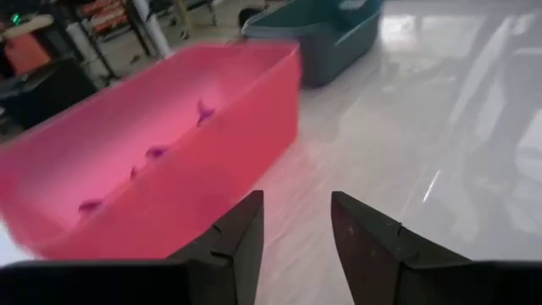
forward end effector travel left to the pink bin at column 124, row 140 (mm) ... 114
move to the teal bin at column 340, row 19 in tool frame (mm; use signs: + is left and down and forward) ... -75, -99, +296
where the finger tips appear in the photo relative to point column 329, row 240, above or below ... above
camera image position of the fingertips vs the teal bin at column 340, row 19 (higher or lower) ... lower
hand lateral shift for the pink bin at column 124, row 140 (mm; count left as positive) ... +130
